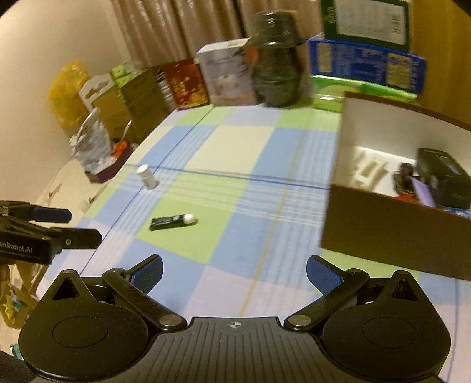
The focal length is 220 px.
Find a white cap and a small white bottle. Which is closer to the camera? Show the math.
White cap: at (189, 219), depth ≈ 33.5 cm
Small white bottle: at (147, 176), depth ≈ 40.8 cm
Depths: 33.5 < 40.8
Closer: white cap
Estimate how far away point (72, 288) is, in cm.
6.6
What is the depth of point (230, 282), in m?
0.266
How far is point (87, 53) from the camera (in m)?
1.171
